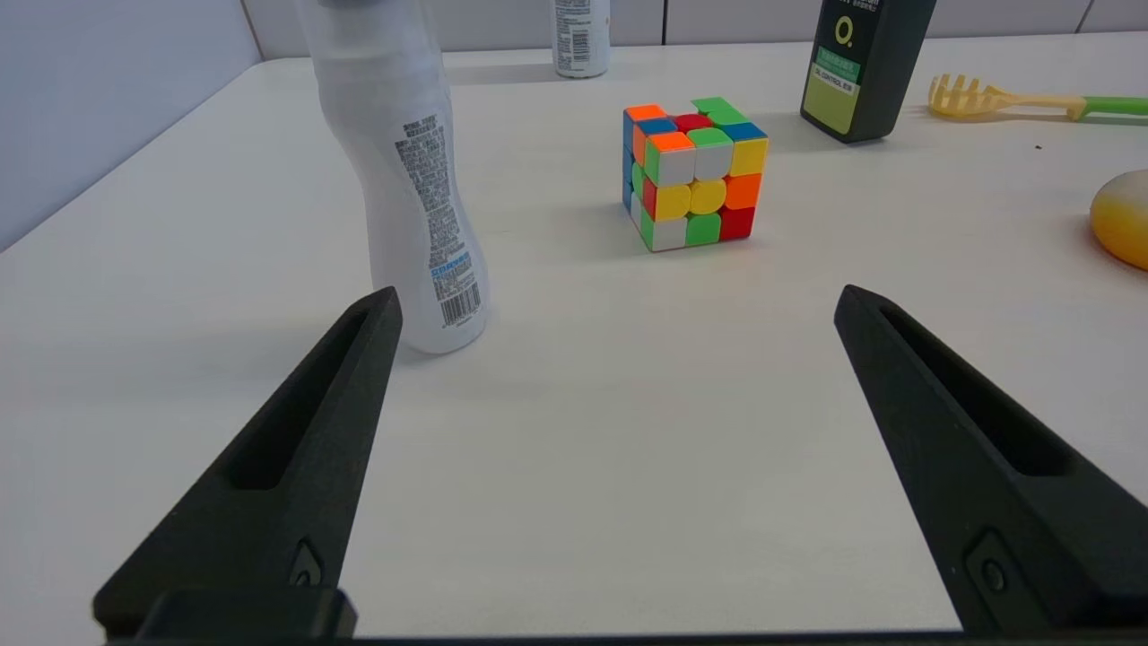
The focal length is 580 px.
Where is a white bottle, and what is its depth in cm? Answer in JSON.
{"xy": [584, 37], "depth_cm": 48.3}
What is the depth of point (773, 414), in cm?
21.9
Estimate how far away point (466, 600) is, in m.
0.171
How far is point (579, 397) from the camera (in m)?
0.230
